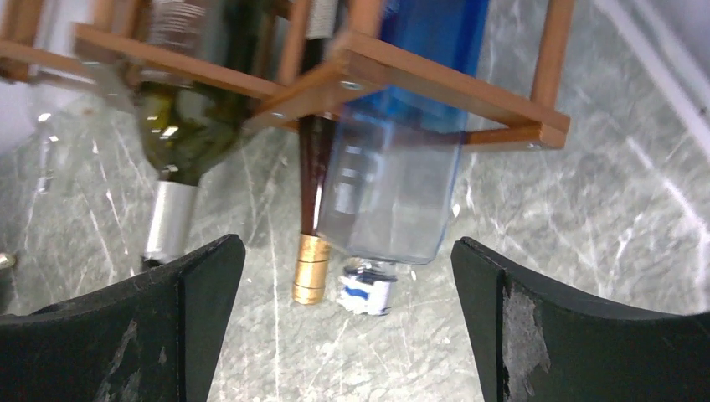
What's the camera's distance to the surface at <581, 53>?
32.3 centimetres.

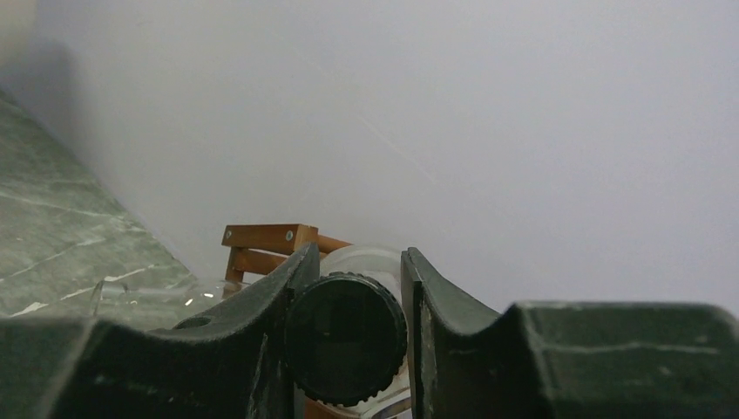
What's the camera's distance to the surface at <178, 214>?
49.4 centimetres.

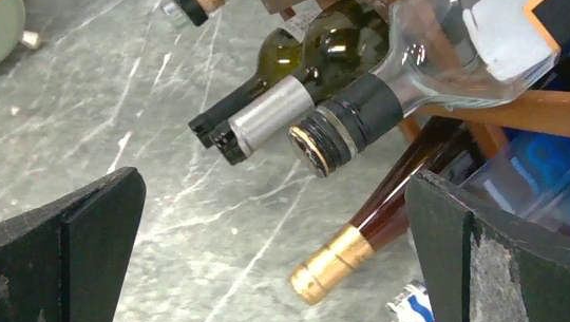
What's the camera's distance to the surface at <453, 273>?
11.0 centimetres.

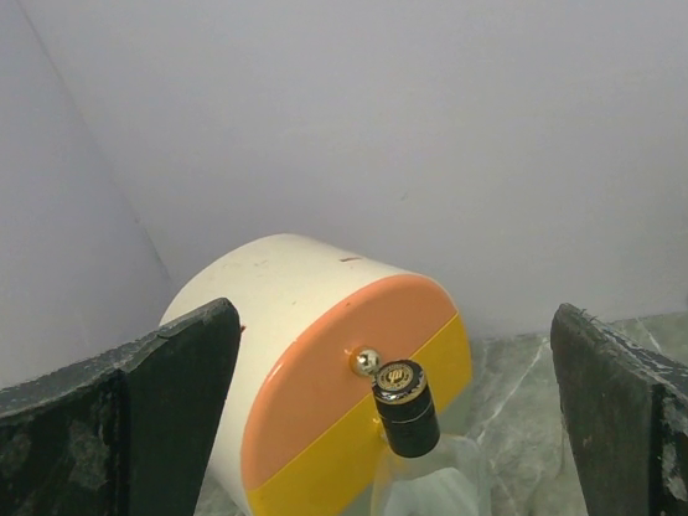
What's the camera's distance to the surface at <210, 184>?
63.0 centimetres.

